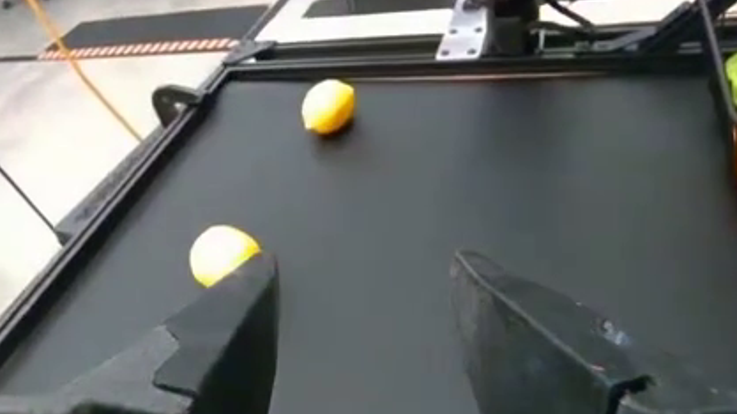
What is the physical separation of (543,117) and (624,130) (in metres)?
0.074

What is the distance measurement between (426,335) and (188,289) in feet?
0.695

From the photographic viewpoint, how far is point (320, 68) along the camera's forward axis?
72.0 centimetres

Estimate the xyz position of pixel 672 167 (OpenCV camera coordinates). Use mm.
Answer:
(253, -34, 504)

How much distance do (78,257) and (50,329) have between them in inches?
3.09

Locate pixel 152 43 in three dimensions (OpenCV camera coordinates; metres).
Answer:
(-1.171, -0.886, 2.971)

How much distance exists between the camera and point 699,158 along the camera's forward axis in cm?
50.6

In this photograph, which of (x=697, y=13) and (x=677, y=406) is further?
(x=697, y=13)

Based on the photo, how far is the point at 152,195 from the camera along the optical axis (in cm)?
60.4

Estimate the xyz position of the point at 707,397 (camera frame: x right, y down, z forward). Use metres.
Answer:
(0.034, 0.019, 0.061)

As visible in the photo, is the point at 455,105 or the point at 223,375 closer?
the point at 223,375

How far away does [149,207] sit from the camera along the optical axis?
0.589 m

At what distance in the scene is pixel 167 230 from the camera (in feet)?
1.822

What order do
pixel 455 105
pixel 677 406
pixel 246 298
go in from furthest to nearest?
1. pixel 455 105
2. pixel 246 298
3. pixel 677 406

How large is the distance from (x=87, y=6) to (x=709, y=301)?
13.640 feet

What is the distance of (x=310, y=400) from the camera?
39.3cm

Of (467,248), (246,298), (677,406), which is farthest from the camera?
(467,248)

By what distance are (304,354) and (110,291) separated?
208mm

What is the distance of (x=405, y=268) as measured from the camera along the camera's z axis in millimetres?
467

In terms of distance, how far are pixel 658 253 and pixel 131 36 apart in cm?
324.0

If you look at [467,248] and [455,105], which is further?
[455,105]

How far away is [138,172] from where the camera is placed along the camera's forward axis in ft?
2.008

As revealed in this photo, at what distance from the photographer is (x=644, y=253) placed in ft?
1.448
